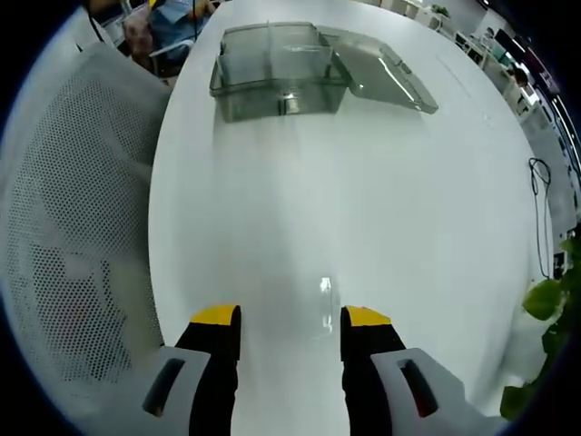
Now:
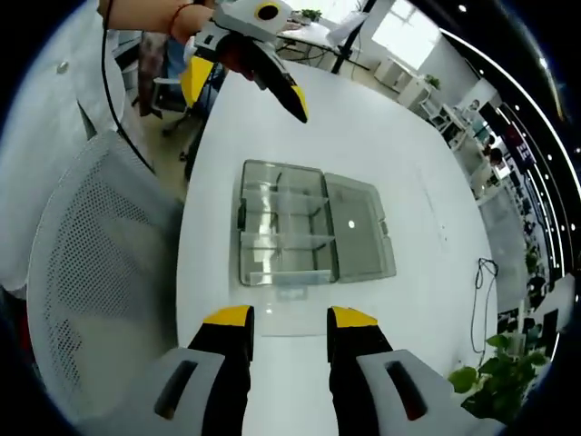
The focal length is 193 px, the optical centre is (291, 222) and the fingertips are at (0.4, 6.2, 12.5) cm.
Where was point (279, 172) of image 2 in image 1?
[265, 34]
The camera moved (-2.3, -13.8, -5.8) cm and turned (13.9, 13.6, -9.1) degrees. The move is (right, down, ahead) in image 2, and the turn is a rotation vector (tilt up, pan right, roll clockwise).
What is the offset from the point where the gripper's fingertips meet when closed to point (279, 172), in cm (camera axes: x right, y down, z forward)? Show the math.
Match in image 1: (265, 34)
Lens distortion: too large to triangulate
Depth by eye: about 26.3 cm
Right of the camera: about -1.7 cm
Down from the camera: about -7.1 cm
From the fingertips = (right, down, depth) - fingertips = (-1.7, -7.1, 26.3) - (0.4, 6.2, 12.5) = (-2.1, -13.3, 13.8) cm
Between the fingers? no
